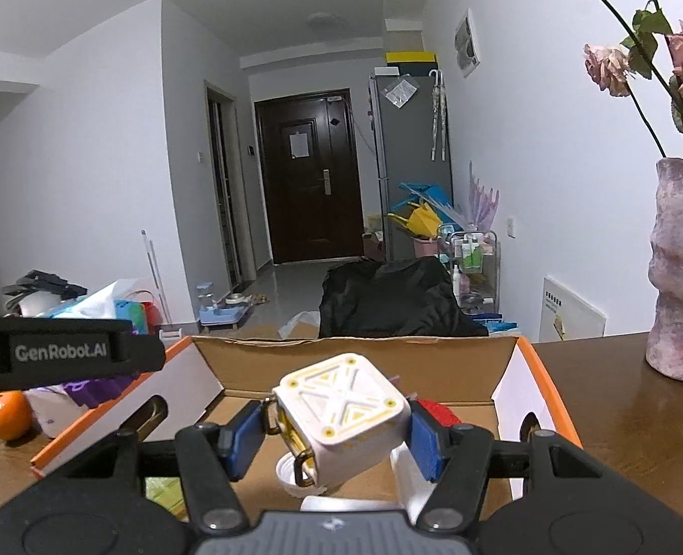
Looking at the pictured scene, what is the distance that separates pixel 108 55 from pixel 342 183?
3044mm

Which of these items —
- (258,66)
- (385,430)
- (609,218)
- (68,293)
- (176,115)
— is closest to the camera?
(385,430)

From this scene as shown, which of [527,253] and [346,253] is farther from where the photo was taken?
[346,253]

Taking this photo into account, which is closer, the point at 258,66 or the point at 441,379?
the point at 441,379

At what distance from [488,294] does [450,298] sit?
2.108 ft

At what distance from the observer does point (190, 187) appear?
8.950 ft

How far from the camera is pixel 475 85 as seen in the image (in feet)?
5.89

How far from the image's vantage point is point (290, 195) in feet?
14.97

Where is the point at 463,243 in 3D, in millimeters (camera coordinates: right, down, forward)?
(566, -165, 1679)

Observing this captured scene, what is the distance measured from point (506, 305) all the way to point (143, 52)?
9.654 feet

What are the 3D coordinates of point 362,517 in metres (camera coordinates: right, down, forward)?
(0.004, 0.040, 0.053)

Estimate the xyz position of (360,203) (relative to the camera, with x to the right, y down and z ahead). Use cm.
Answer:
(22.8, -90.4, 454.9)

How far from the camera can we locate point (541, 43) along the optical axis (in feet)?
3.20

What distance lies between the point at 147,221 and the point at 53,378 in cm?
273.7

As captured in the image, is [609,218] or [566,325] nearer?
[609,218]

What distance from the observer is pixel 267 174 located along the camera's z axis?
4.51 meters

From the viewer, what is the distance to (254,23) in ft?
10.14

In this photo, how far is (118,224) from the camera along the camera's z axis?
2441mm

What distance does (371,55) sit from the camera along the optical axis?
3988 millimetres

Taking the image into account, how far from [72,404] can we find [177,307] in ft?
8.24

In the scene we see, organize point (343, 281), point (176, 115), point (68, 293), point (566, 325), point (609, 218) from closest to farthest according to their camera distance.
point (68, 293), point (609, 218), point (566, 325), point (343, 281), point (176, 115)

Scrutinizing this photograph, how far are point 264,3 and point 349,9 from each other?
0.84 meters

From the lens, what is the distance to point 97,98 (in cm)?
220.9
